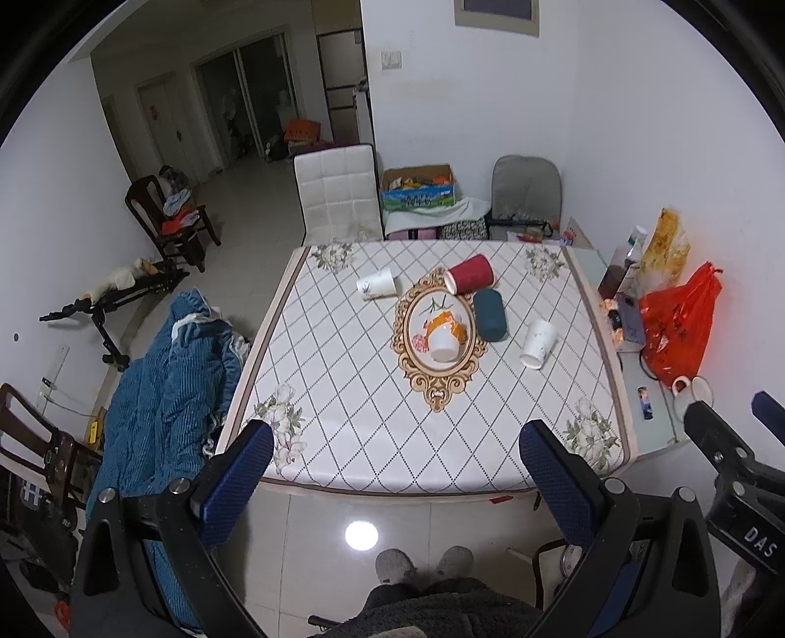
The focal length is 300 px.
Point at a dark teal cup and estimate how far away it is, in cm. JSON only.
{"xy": [489, 313], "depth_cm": 63.0}
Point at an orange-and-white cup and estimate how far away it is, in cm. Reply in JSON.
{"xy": [445, 338], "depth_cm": 59.2}
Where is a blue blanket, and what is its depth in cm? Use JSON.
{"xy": [162, 388], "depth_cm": 94.3}
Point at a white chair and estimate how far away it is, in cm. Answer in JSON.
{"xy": [337, 195], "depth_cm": 138.2}
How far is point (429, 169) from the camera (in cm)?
136.4
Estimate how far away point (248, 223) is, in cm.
253.6
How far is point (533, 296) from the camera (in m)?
0.728
